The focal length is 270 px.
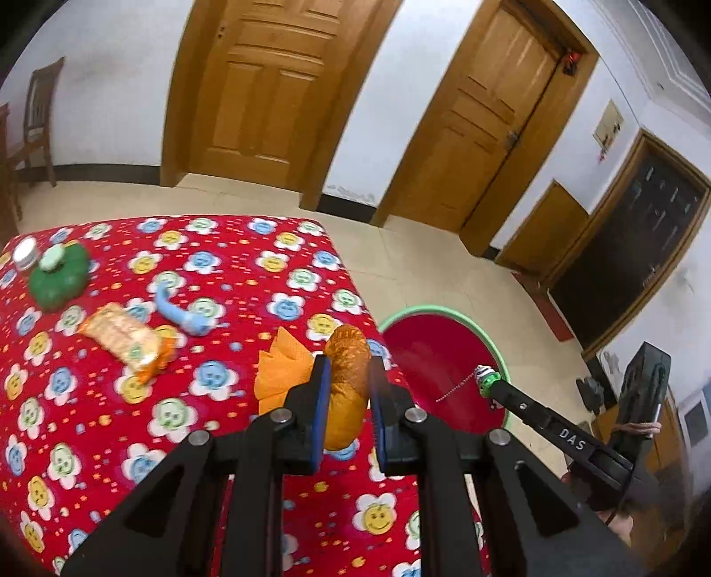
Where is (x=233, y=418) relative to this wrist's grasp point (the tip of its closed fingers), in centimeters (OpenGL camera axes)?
(-9.3, -6.3, -5.3)

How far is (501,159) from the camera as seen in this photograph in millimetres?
1656

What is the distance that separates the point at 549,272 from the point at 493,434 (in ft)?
9.075

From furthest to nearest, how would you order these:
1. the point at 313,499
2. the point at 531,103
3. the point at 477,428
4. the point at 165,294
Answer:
1. the point at 531,103
2. the point at 477,428
3. the point at 165,294
4. the point at 313,499

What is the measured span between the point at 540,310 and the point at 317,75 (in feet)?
7.493

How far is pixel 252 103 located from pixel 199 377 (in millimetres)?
1570

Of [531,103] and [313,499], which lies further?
[531,103]

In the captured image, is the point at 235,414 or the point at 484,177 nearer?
the point at 235,414

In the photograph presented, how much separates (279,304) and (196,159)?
1.623 meters

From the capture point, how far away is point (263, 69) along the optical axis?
1.048 metres

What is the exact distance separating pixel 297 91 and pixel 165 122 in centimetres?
74.2

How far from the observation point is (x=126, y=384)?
159mm

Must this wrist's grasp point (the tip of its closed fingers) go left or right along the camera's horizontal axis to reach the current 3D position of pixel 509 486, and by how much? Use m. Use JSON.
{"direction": "right", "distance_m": 0.037}

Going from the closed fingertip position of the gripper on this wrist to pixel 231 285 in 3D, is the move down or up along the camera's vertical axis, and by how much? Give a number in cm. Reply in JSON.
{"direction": "up", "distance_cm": 4.4}

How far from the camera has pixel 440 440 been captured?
0.209 feet

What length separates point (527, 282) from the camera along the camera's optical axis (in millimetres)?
2089

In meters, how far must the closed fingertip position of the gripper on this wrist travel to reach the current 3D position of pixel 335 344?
0.013

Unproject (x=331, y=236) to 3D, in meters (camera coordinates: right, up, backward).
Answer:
(-0.113, 0.310, -1.451)

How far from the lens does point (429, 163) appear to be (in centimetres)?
163.6

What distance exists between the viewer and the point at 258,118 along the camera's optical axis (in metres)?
1.261

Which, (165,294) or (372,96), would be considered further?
(372,96)

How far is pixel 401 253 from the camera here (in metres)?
1.591

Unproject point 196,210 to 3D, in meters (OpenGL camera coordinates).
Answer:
(-0.809, 0.434, -1.206)

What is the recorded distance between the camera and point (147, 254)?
0.826 ft

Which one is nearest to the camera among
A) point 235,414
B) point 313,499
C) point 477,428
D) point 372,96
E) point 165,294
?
point 313,499

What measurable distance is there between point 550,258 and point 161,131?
311.7cm

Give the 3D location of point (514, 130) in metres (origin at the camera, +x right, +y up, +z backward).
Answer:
(1.180, 1.188, -1.469)
